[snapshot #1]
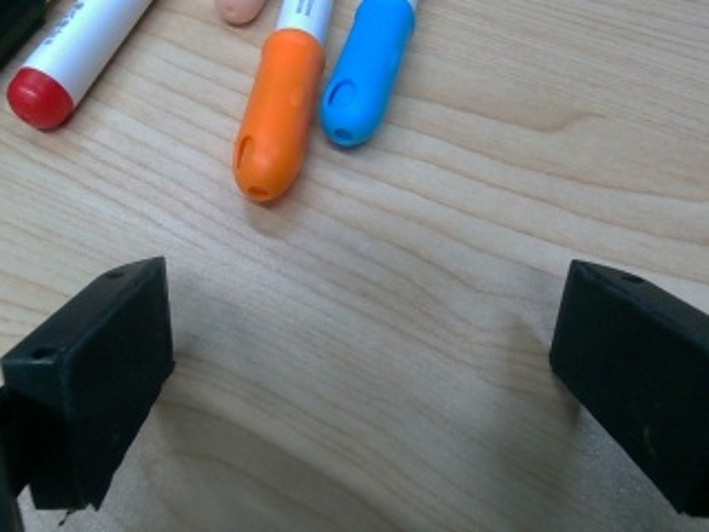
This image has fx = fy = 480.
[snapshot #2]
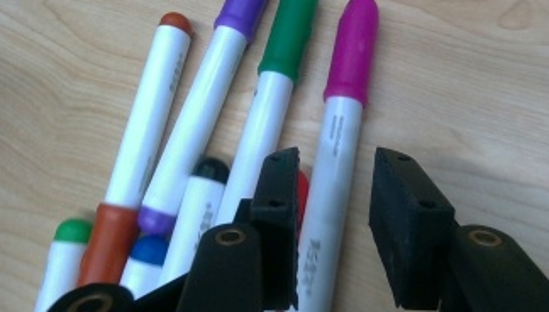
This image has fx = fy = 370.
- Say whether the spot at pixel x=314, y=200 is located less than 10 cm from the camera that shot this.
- nope
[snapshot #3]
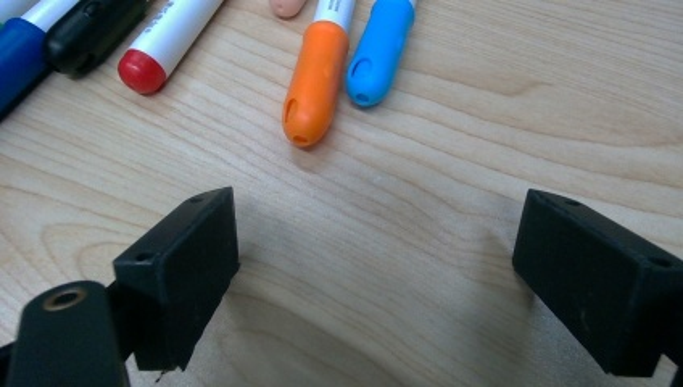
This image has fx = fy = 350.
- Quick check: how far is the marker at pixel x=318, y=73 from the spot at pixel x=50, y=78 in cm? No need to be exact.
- 11 cm
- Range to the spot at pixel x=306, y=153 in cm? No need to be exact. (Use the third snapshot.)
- 12 cm
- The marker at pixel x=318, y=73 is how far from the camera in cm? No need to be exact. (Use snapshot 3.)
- 12 cm
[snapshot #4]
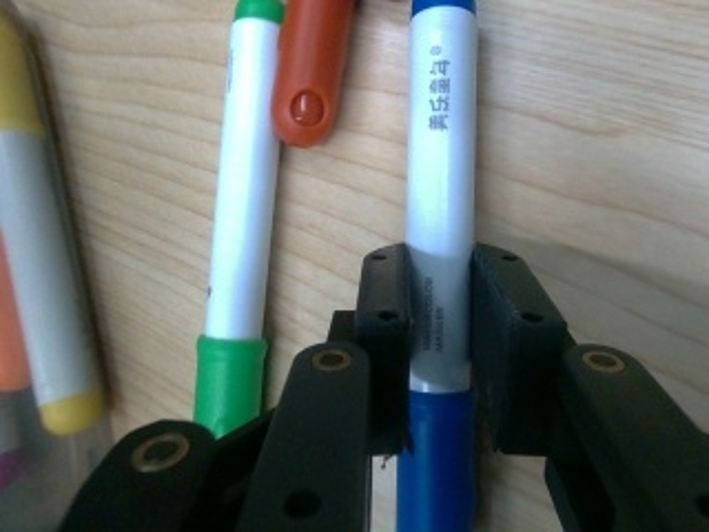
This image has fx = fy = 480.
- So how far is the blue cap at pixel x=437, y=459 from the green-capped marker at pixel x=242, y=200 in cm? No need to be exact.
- 8 cm
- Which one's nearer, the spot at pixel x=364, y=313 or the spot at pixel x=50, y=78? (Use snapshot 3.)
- the spot at pixel x=364, y=313
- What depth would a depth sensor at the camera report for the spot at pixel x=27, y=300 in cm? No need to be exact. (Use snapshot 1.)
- 10 cm
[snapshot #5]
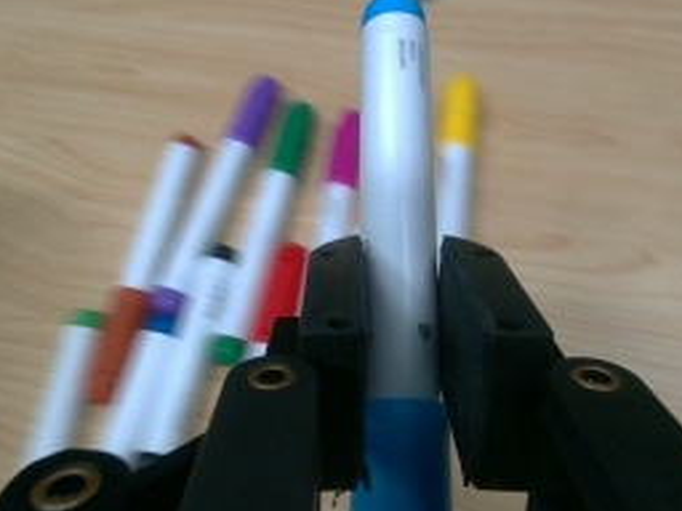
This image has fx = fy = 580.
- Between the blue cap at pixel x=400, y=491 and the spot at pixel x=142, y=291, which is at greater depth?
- the spot at pixel x=142, y=291
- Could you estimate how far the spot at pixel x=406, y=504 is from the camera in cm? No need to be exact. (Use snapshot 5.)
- 9 cm
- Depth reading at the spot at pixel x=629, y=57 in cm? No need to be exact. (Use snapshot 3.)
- 14 cm
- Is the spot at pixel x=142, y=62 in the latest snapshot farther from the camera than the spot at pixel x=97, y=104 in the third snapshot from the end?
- yep
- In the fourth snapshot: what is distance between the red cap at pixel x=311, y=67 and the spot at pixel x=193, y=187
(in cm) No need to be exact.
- 5 cm
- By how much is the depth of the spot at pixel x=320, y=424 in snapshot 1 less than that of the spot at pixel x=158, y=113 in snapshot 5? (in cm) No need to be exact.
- 22 cm
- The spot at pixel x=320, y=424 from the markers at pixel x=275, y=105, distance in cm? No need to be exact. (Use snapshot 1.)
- 7 cm
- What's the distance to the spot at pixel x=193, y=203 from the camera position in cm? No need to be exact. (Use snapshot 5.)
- 28 cm
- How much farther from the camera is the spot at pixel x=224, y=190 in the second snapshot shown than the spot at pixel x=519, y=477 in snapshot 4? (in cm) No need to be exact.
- 3 cm
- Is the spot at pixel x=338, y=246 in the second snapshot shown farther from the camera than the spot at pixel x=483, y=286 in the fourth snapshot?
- yep
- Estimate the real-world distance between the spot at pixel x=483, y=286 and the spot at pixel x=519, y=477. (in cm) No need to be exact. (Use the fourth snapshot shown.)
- 5 cm
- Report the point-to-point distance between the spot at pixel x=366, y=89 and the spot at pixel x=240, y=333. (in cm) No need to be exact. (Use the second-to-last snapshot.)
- 7 cm
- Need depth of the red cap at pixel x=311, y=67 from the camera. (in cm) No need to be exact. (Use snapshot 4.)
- 12 cm
